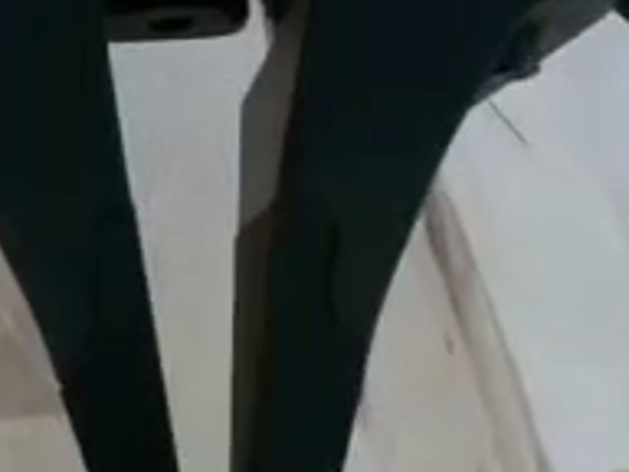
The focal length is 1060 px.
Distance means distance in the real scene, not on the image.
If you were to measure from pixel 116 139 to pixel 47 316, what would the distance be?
0.019 metres

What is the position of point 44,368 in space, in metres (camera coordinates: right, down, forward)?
(-0.058, 0.028, 0.223)

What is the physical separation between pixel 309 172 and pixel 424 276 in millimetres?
164

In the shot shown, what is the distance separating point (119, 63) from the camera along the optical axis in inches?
10.83

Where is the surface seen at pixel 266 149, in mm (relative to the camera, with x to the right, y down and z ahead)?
(-6, -9, 116)

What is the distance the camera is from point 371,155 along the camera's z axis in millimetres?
110

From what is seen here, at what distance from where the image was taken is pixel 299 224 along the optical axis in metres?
0.109

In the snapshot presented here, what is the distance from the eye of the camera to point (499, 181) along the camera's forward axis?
0.969 feet

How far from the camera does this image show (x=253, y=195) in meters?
0.124

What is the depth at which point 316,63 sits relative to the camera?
0.105 m

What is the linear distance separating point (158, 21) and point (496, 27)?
0.045m

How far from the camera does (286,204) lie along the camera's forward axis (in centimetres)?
10.9

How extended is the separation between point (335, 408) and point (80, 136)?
38 mm

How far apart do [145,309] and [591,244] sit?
0.676ft

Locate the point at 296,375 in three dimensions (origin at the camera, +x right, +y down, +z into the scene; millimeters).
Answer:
(-2, 14, 110)

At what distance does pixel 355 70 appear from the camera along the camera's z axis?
0.107m

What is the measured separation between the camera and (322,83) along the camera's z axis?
0.349 feet
